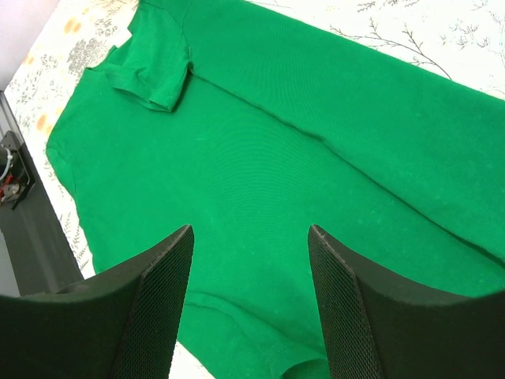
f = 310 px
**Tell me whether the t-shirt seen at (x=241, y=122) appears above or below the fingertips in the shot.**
above

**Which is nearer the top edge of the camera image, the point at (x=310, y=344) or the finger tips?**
the finger tips

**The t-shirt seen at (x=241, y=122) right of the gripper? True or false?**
false

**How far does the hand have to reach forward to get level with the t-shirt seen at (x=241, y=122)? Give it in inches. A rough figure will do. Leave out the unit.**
7

